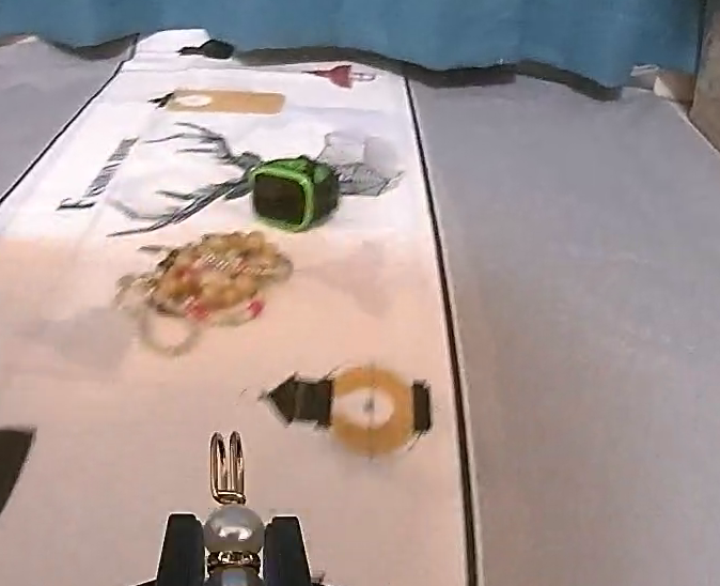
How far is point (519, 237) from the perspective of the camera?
0.456 meters

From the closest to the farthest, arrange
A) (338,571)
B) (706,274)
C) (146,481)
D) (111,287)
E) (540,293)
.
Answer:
(338,571), (146,481), (111,287), (540,293), (706,274)

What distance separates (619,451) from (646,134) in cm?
47.4

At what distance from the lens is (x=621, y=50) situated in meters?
0.675

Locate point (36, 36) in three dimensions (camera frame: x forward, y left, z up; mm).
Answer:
(735, 400, 345)

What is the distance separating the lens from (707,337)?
1.278 feet

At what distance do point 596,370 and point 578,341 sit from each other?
0.023m

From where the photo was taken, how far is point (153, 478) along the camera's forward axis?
10.56 inches

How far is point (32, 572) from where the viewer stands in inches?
8.75

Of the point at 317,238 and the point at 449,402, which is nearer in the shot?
the point at 449,402

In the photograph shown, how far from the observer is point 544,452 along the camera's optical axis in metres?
0.304

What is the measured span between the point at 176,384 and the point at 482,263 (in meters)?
0.214

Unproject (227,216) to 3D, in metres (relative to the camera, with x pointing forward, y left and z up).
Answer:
(0.445, 0.090, 0.053)

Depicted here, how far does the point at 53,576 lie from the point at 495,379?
9.24 inches

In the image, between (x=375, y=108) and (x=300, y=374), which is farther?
(x=375, y=108)

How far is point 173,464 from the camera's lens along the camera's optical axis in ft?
0.903

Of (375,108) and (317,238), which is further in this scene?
(375,108)

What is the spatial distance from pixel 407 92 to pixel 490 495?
0.498 m

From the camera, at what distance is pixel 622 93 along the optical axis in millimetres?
767

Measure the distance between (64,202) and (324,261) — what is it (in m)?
0.201

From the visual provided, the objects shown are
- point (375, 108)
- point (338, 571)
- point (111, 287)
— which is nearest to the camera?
point (338, 571)

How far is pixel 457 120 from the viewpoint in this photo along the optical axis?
2.043 feet

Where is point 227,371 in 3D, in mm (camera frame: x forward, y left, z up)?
(326, 67, -40)
